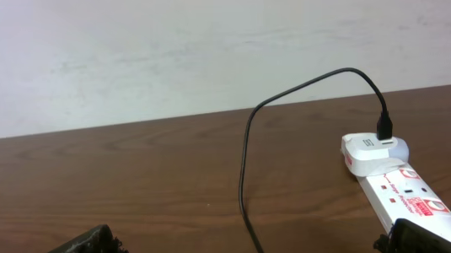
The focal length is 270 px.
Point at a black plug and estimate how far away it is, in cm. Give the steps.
Pixel: (384, 127)
Opposite edges: (384, 111), (384, 139)
Size in the image = 139 - 111 = 28 px
Real size: about 3.4 cm
Depth = focal length * real size / size in the image = 270 * 3.4 / 28 = 32.8 cm
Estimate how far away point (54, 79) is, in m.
0.602
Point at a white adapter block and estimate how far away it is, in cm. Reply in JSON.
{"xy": [401, 196], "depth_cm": 29.7}
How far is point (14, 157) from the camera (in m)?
0.599
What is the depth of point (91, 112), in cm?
64.1
